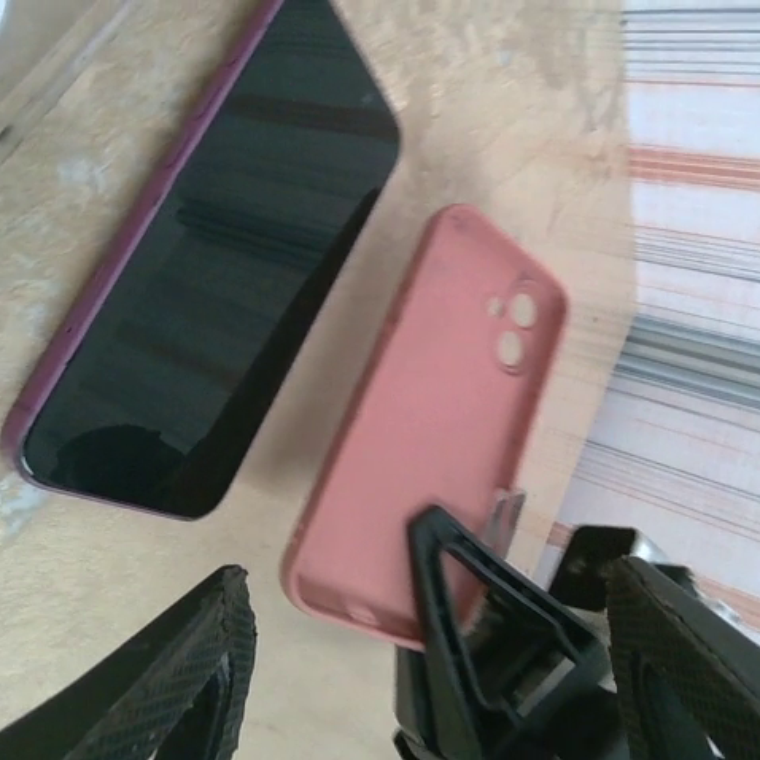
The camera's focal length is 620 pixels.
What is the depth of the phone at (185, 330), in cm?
17.2
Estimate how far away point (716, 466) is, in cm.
69.4
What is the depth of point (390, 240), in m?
0.246
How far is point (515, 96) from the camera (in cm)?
30.5
